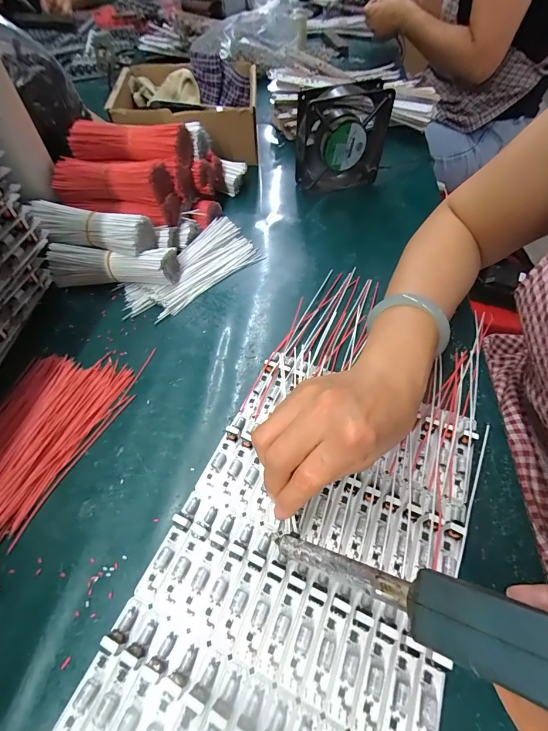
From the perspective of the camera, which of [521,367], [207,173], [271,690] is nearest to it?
[271,690]

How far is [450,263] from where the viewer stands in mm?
310

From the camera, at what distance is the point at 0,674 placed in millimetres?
198

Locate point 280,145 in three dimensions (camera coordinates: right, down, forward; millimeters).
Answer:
(12, -395, 592)

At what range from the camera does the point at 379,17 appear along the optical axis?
0.804 m

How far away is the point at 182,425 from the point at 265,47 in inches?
36.17

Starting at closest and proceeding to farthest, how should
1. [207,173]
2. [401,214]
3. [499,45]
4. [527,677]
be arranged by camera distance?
[527,677] → [207,173] → [401,214] → [499,45]

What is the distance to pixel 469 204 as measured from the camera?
0.305 meters

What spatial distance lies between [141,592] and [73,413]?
0.155 metres

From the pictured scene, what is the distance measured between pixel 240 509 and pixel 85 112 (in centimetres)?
54.9

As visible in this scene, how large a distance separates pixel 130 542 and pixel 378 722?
7.35 inches

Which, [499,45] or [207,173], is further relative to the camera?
[499,45]

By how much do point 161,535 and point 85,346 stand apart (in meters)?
0.206

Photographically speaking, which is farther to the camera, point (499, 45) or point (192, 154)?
point (499, 45)

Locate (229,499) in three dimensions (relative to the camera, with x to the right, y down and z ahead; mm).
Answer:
(-35, 104, 255)

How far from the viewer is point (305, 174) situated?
501 mm

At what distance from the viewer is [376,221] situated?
47.7cm

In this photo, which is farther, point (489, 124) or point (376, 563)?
point (489, 124)

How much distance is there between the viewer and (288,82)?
1.859ft

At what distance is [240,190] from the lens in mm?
516

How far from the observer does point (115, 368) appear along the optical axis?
0.323m

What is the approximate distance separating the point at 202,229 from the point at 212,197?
5.1 cm

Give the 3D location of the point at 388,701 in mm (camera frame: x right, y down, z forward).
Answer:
(66, 194, 191)
